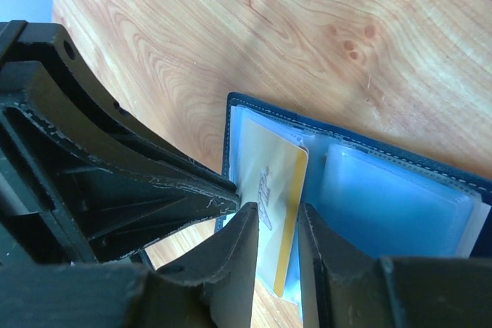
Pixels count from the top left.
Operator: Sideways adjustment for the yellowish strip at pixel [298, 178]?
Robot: 1.6 cm to the right
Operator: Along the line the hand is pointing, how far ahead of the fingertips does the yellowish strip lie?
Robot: 0.8 cm
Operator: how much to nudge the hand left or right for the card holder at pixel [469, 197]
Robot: 7.1 cm to the right
